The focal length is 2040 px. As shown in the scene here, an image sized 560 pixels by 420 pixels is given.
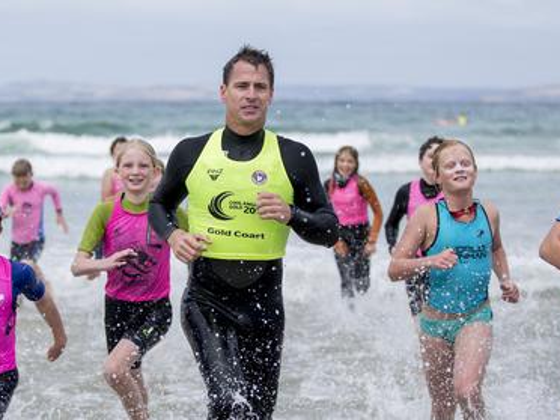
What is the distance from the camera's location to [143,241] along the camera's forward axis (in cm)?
1216

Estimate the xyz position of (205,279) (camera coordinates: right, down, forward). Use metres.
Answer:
(-0.35, 0.33, 9.64)

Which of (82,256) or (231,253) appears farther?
(82,256)

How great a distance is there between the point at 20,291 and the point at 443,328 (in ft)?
7.73

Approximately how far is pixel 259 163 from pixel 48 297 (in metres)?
1.77

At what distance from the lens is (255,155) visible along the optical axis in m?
9.41

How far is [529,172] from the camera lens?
5528 centimetres

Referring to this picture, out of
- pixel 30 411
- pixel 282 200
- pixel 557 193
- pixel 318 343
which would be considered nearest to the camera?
pixel 282 200

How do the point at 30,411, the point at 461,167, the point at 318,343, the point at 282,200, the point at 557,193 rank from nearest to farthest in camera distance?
the point at 282,200 → the point at 461,167 → the point at 30,411 → the point at 318,343 → the point at 557,193

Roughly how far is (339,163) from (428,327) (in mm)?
9806

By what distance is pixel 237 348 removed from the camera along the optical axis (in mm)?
9553

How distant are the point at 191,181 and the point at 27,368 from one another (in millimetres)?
7975

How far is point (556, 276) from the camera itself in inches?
1000

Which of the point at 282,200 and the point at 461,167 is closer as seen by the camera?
the point at 282,200

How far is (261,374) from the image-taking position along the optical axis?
961cm

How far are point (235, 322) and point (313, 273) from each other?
16.3 m

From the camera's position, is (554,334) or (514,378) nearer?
(514,378)

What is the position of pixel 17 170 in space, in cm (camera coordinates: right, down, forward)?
(-300, -45, 2327)

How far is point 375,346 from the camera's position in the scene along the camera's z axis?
1874cm

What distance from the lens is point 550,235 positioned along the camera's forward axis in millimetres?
10638

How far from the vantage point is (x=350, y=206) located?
21155 millimetres

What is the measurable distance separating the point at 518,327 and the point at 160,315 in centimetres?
872

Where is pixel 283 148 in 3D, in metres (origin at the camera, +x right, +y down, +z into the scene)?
(0.02, -0.29, 9.50)
